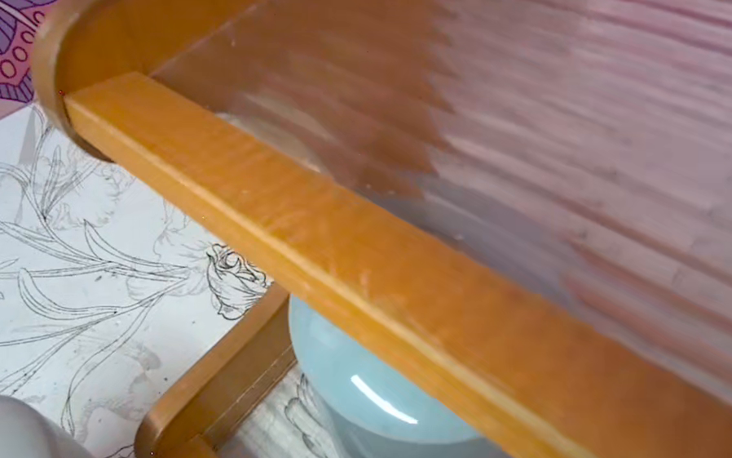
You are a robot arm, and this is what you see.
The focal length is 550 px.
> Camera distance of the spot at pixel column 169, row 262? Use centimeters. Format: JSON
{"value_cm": 31.4}
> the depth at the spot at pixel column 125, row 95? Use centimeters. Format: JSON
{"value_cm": 13.6}
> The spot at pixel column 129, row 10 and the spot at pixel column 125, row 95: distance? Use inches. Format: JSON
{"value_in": 0.9}
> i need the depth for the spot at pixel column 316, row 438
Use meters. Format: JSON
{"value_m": 0.235}
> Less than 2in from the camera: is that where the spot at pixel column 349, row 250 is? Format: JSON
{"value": false}
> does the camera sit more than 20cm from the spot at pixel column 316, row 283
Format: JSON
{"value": false}
